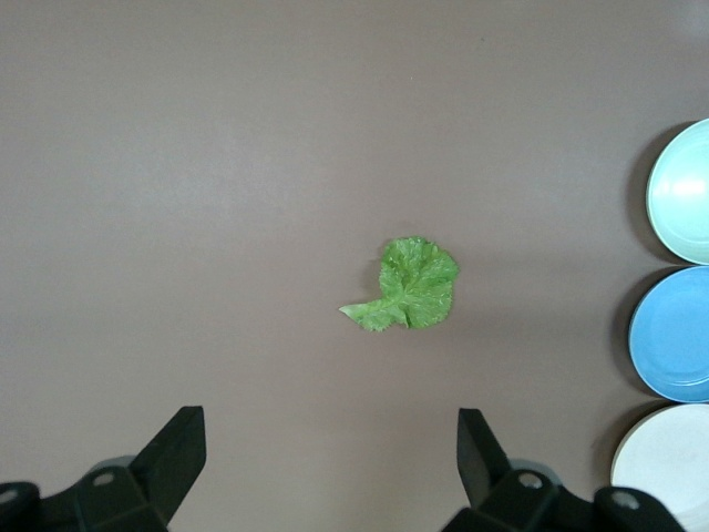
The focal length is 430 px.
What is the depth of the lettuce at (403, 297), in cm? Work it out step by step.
True size ≈ 14.3 cm
Endpoints: (379, 330), (441, 248)
Size in the image = √((441 − 379)² + (330 − 248)²) = 103 px
Depth = focal length × true size ÷ size in the image = 430 × 14.3 ÷ 103 = 59.7 cm
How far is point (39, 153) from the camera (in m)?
0.57
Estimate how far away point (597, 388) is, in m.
0.63
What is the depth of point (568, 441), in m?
0.64
